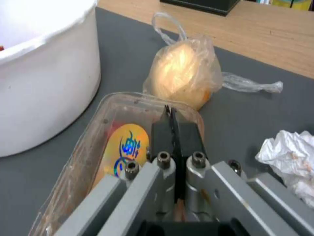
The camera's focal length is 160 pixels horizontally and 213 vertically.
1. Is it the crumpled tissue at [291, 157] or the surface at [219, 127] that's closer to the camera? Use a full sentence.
Comparing the crumpled tissue at [291, 157] and the surface at [219, 127], the smaller distance from the camera belongs to the crumpled tissue at [291, 157].
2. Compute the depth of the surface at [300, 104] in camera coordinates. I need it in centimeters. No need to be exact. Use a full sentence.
Relative to the camera, the surface at [300, 104] sits at a depth of 20 centimeters.
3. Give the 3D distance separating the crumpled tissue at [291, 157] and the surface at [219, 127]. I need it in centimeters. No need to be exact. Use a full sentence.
The real-world distance between the crumpled tissue at [291, 157] and the surface at [219, 127] is approximately 7 centimeters.
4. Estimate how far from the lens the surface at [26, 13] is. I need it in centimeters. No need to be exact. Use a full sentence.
Measured from the camera, the surface at [26, 13] is 27 centimeters away.
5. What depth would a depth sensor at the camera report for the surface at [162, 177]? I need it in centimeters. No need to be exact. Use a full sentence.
From where the picture was taken, the surface at [162, 177] is about 8 centimeters away.
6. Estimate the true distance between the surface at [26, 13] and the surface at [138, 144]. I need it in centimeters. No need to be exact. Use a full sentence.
The straight-line distance between the surface at [26, 13] and the surface at [138, 144] is 28 centimeters.
